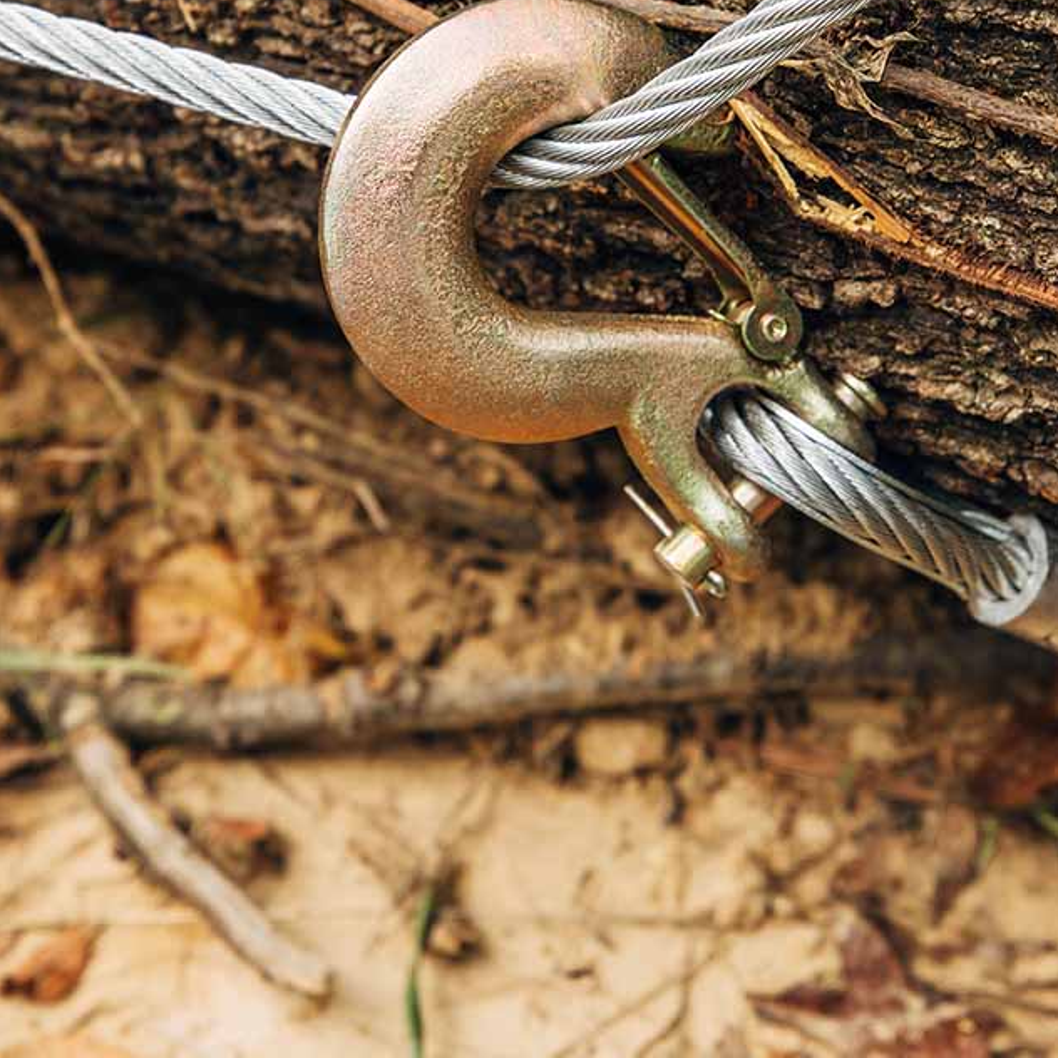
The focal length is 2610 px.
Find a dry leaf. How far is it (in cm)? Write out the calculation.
Pixel: (225, 621)
Endpoints: (141, 586), (328, 667)
Span in the image = √((328 - 141)² + (667 - 586)²) = 204 px
Real span ≈ 4.3 cm
Distance from the camera = focal length × real span / span in the image = 2610 × 4.3 / 204 = 55.0 cm
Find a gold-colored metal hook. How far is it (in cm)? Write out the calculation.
Pixel: (546, 352)
Endpoints: (385, 66), (762, 563)
Span in the image = √((762 - 385)² + (563 - 66)²) = 624 px
Real span ≈ 10.5 cm
Distance from the camera = focal length × real span / span in the image = 2610 × 10.5 / 624 = 43.9 cm
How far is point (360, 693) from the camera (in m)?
0.53
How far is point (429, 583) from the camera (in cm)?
55.7
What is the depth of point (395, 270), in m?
0.43
